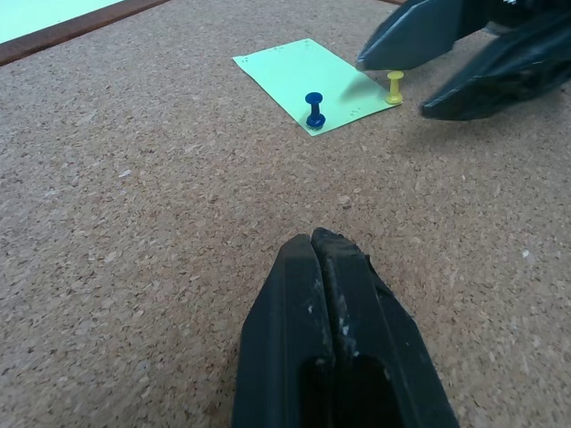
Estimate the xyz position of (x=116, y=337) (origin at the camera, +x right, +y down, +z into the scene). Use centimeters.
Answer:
(-4.2, 3.1, 8.9)

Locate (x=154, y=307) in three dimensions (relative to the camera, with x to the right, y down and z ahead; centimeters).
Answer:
(-3.4, 2.4, 9.5)

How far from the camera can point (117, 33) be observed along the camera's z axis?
8.09 inches

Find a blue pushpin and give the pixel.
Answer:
(313, 109)

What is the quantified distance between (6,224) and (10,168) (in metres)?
0.028

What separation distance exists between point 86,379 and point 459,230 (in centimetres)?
11.1

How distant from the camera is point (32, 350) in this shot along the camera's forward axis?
86mm

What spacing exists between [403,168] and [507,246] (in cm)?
4.3

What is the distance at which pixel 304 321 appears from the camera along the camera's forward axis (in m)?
0.062

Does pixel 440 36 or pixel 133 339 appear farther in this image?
pixel 440 36

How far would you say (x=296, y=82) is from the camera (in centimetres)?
17.3

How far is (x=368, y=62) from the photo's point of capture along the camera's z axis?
14.8 centimetres

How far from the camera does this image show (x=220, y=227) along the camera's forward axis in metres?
0.113

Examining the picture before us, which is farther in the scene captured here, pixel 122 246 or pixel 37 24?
pixel 37 24

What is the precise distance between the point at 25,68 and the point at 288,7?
0.158 m

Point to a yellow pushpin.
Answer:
(394,86)

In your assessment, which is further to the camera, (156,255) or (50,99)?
(50,99)

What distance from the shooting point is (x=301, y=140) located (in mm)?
143

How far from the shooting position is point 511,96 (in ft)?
0.404
